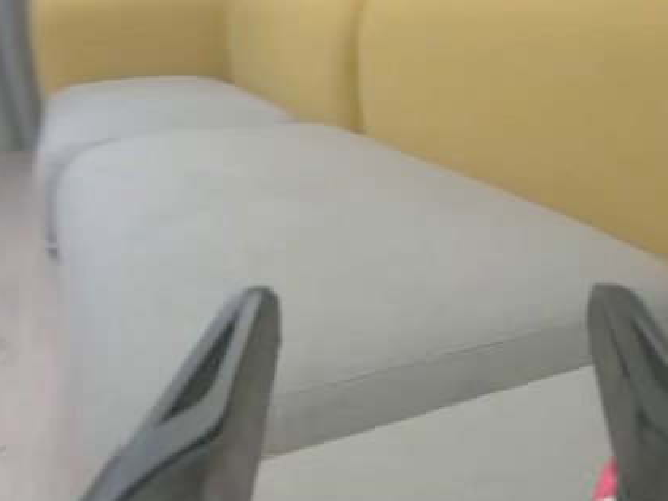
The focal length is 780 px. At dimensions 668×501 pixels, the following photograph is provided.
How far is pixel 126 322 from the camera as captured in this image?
69.4 cm

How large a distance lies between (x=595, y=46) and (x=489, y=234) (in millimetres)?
291

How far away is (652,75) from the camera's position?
0.817 m

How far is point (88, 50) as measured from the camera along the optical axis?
2.670 metres

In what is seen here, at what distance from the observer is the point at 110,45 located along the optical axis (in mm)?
2678

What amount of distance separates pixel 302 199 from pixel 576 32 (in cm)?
39.7

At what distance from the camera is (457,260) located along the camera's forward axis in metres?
0.734

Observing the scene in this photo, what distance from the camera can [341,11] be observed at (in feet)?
5.592

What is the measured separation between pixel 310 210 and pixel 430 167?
320 millimetres

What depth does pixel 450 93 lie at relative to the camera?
1.274m

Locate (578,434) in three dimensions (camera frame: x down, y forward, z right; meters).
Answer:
(0.098, 0.401, 0.130)

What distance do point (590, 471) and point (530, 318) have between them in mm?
292

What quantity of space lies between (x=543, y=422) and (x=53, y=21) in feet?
8.467

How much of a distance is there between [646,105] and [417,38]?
0.616 m

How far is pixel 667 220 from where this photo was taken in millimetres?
819

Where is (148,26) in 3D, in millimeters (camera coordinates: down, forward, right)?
(-750, 2680, -609)

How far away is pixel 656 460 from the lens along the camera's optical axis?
0.077 metres

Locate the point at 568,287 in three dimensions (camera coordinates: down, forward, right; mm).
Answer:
(33, 686, 213)
